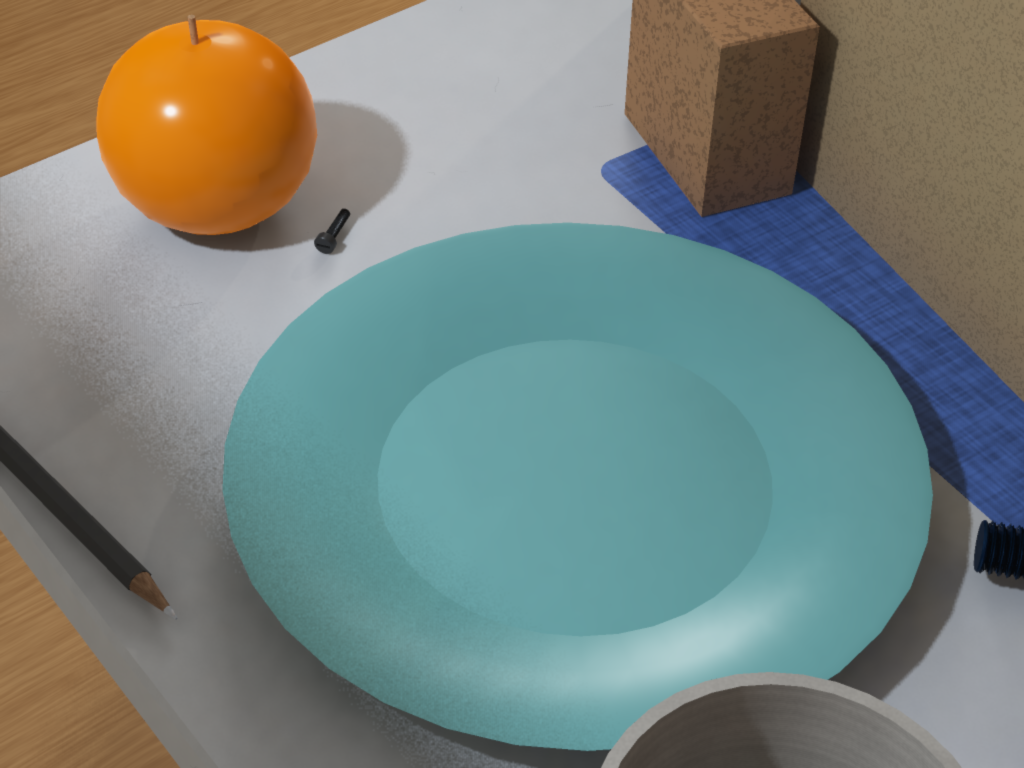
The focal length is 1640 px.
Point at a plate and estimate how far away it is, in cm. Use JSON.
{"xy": [573, 480], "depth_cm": 50.2}
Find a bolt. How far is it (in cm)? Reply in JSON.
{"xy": [329, 236], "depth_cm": 57.8}
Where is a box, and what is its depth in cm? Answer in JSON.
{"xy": [722, 94], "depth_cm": 56.1}
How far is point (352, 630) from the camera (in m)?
0.449
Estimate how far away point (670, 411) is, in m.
0.523
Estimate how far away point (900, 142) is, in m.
0.551
